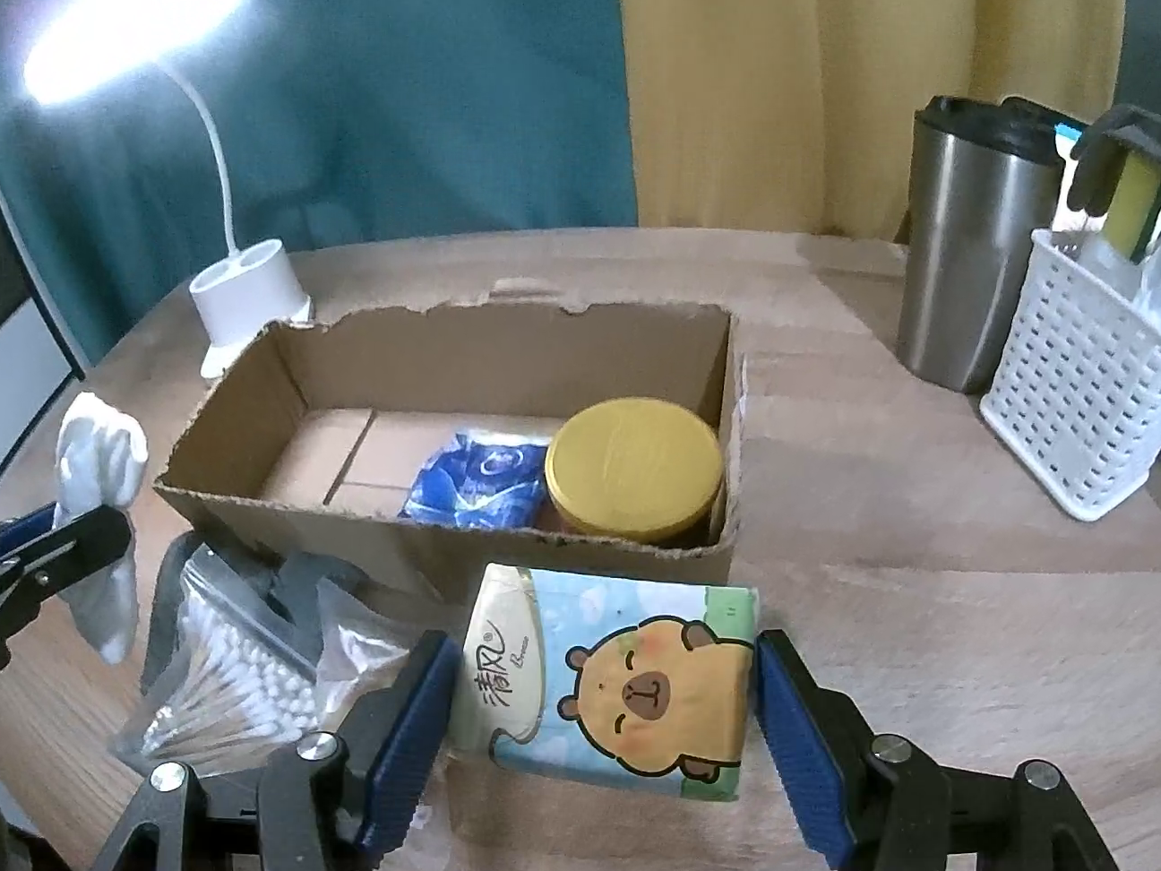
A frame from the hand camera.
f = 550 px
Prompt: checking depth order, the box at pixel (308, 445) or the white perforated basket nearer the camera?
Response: the white perforated basket

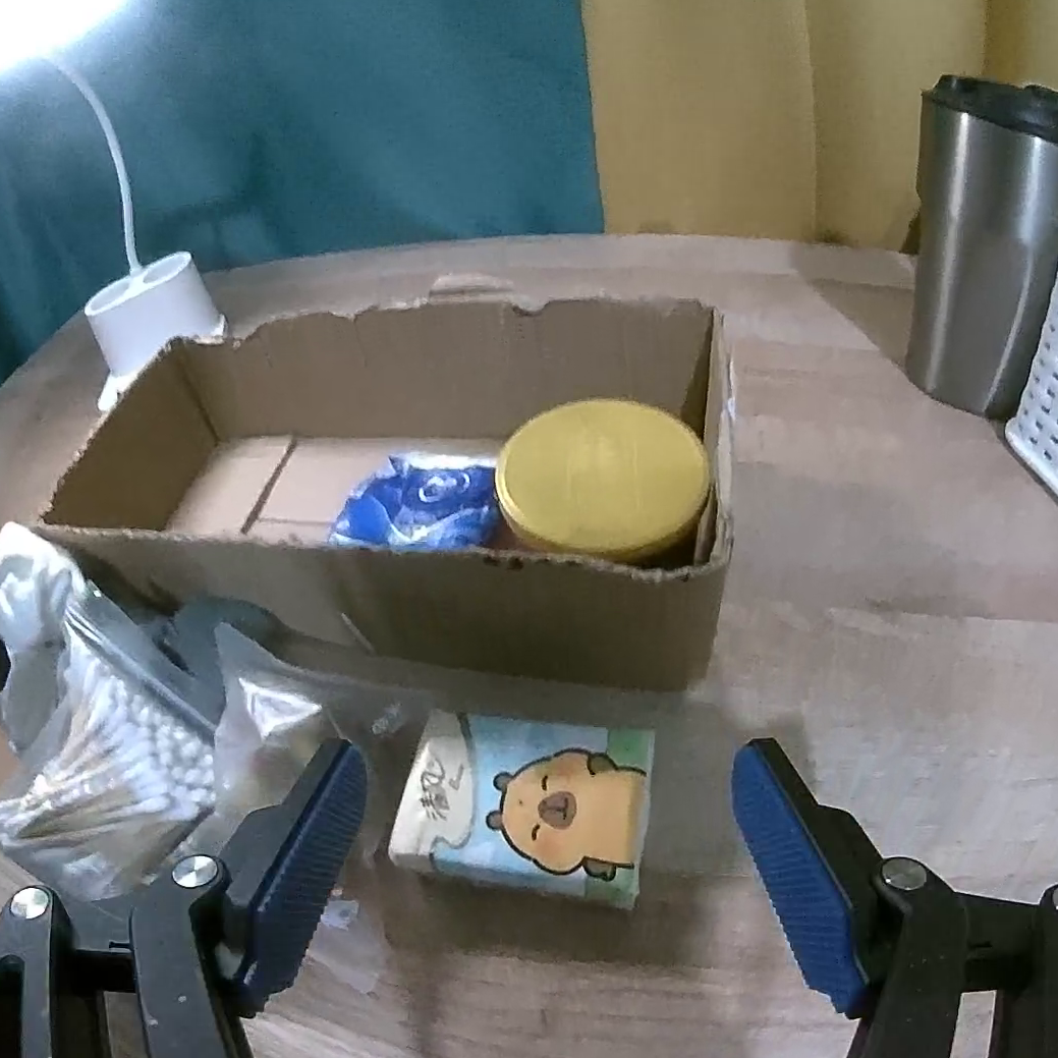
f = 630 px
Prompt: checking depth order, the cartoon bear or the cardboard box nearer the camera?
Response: the cartoon bear

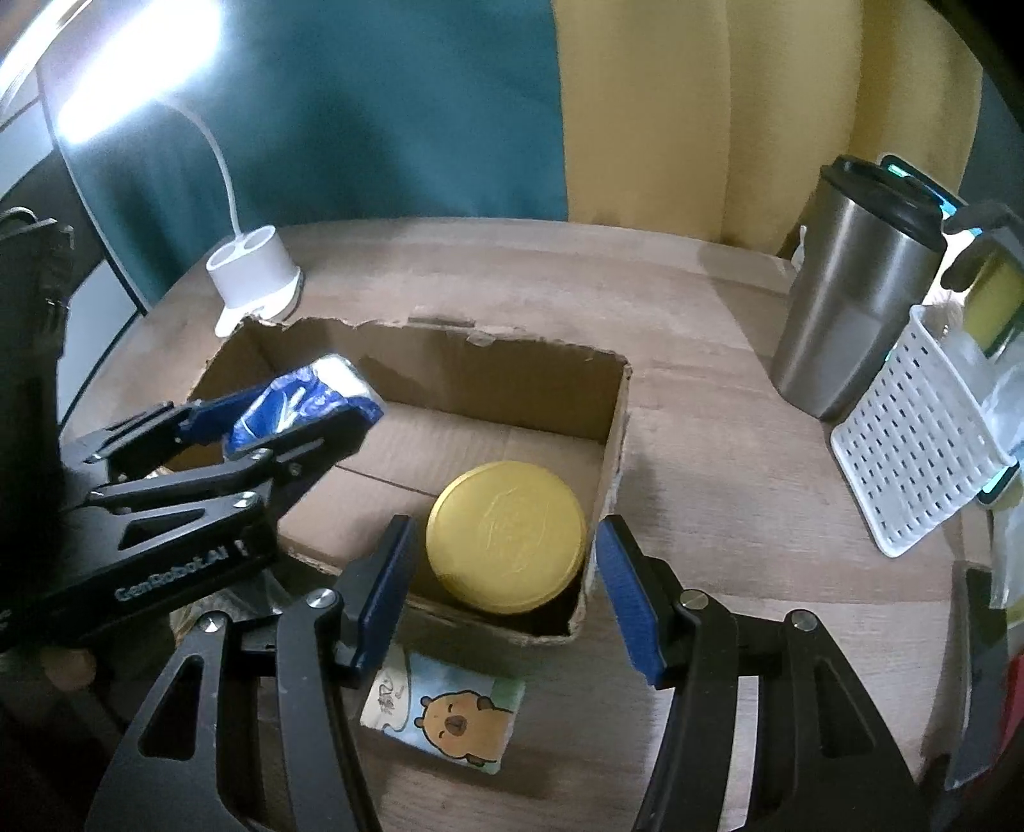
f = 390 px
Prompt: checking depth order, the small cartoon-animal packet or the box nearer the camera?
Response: the small cartoon-animal packet

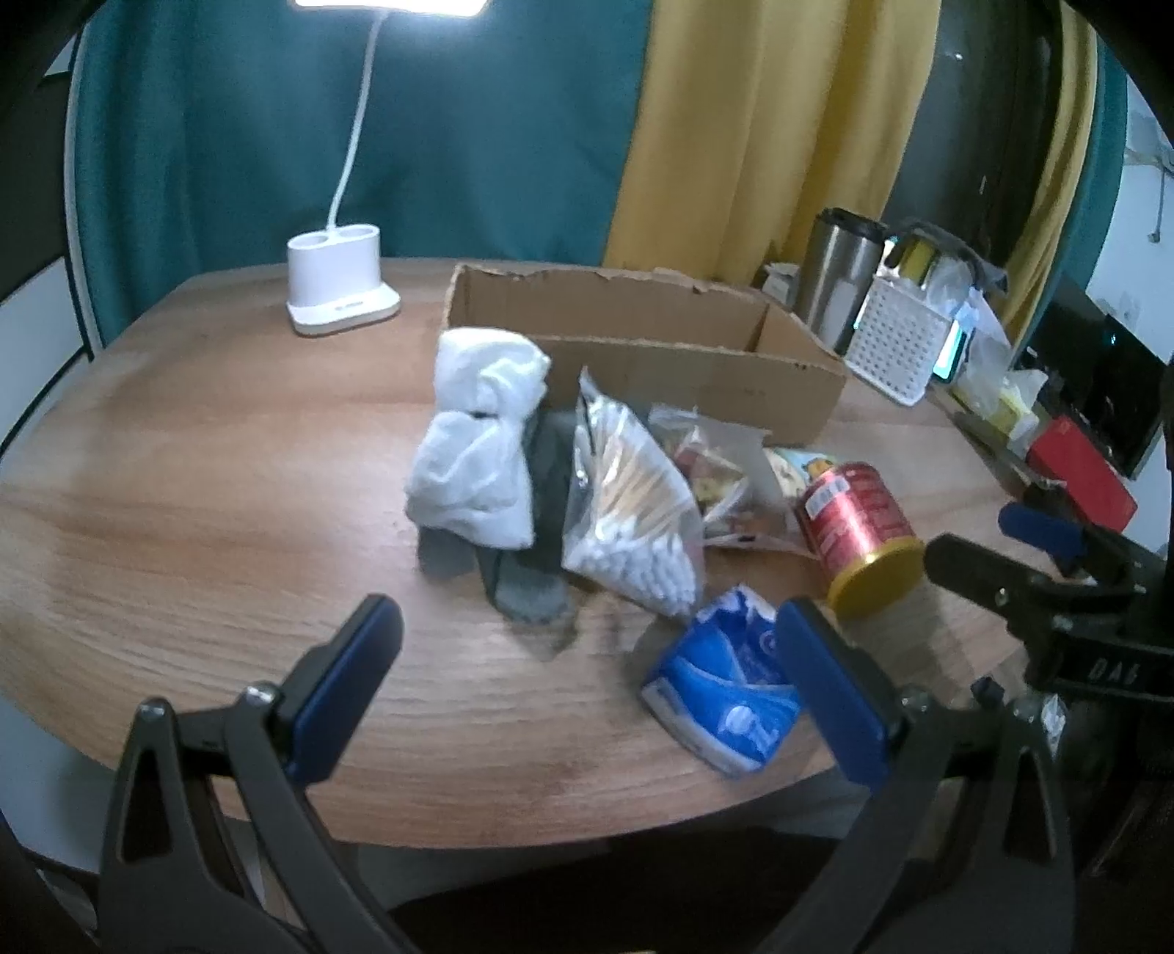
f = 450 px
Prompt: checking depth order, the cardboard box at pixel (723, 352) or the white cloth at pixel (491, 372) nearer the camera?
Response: the white cloth

